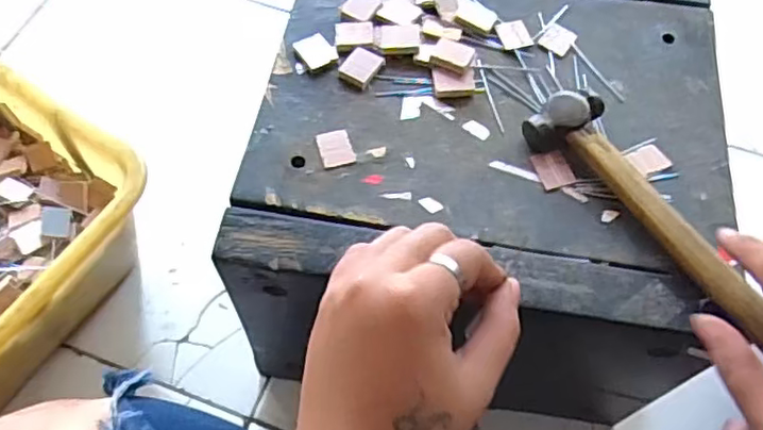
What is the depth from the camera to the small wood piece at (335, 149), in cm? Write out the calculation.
Edge pixels: (331, 131), (341, 166)
Real size across the view ≈ 2.1 cm
Size in the image = √((341 - 331)² + (166 - 131)²) = 36 px
Focal length ≈ 670 px
Depth = focal length · real size / size in the image = 670 · 2.1 / 36 = 39.1 cm
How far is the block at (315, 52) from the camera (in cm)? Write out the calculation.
Edge pixels: (300, 60), (334, 46)
Real size across the view ≈ 2.3 cm
Size in the image = √((334 - 300)² + (60 - 46)²) = 37 px
Depth = focal length · real size / size in the image = 670 · 2.3 / 37 = 41.6 cm
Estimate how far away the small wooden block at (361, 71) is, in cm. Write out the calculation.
Edge pixels: (372, 51), (347, 83)
Real size across the view ≈ 2.5 cm
Size in the image = √((372 - 347)² + (83 - 51)²) = 41 px
Depth = focal length · real size / size in the image = 670 · 2.5 / 41 = 40.9 cm
